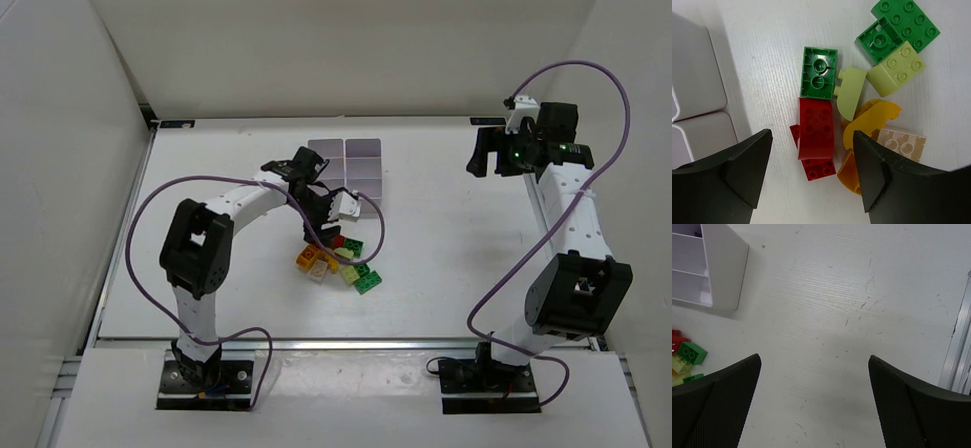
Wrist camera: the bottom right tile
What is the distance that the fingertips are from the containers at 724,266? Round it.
27cm
